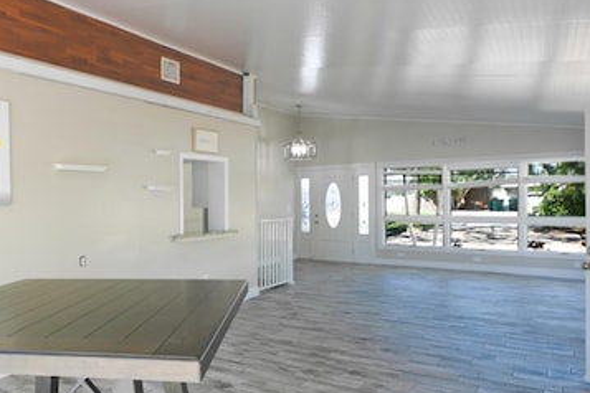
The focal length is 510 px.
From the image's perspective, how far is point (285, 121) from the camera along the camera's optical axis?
1126 centimetres

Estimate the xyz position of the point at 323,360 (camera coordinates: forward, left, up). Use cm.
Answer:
(420, -22, -137)

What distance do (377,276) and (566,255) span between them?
3.16 m

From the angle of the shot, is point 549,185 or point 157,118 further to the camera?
point 549,185

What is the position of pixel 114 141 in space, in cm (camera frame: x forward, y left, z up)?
(469, 173, 53)

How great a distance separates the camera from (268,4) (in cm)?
426

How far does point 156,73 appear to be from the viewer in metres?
5.35

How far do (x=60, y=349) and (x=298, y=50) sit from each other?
15.6 feet

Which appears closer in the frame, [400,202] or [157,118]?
[157,118]

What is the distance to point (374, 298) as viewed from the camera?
7212 millimetres

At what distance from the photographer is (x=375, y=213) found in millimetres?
11328

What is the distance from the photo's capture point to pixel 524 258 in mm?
9900

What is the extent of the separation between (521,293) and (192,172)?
5.04m

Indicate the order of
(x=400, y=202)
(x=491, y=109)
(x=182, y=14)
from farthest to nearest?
1. (x=400, y=202)
2. (x=491, y=109)
3. (x=182, y=14)

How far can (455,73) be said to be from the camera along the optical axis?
20.9 ft

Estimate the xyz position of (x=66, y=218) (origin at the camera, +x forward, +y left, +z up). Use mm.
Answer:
(4102, 1968, -187)

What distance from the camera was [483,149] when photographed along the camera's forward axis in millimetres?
10327

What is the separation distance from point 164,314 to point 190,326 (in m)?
0.23

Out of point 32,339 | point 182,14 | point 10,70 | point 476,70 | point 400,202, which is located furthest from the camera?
point 400,202

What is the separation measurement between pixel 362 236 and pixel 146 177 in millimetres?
7079

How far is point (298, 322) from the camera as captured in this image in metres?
5.57

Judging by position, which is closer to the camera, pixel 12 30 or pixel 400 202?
pixel 12 30

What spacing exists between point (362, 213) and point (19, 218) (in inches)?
339
